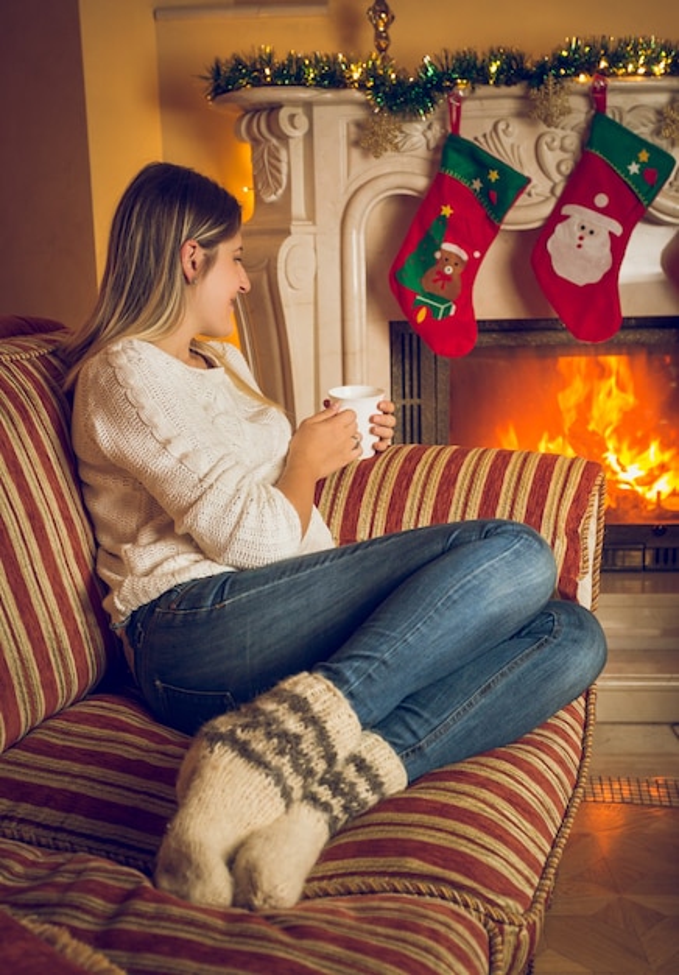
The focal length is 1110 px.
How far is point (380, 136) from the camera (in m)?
2.695
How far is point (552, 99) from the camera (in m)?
2.615
